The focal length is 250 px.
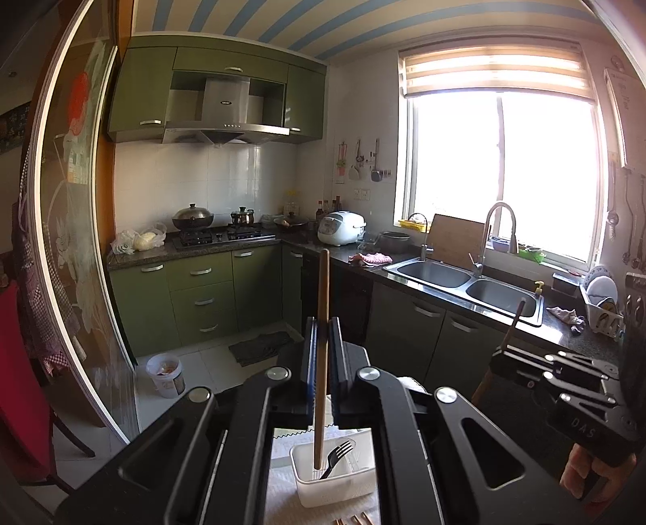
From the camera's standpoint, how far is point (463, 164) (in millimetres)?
1315

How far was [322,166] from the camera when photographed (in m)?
2.108

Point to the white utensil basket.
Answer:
(335, 493)

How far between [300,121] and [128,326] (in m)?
2.024

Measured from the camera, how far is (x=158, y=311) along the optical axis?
1.378 meters

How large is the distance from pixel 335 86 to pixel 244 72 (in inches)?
33.33

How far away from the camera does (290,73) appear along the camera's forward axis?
5.302 feet

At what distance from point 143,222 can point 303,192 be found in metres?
1.476

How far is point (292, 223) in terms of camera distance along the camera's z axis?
6.357 ft

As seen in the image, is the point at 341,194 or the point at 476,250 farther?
the point at 341,194

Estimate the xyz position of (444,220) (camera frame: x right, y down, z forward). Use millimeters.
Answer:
(765, -273, 1395)

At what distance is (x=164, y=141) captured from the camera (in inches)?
57.54

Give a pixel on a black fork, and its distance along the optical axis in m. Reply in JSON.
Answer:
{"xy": [336, 455], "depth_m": 0.270}

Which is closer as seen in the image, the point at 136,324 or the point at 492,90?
the point at 492,90

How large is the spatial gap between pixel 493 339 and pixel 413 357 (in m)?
0.416

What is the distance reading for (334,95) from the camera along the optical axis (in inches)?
73.12

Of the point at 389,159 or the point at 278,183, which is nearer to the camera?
the point at 389,159

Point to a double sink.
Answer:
[464,283]

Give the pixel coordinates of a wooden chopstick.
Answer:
[323,283]

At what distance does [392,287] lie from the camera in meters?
1.103

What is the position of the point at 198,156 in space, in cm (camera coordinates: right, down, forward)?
(-102.0, -90.3, 175.5)
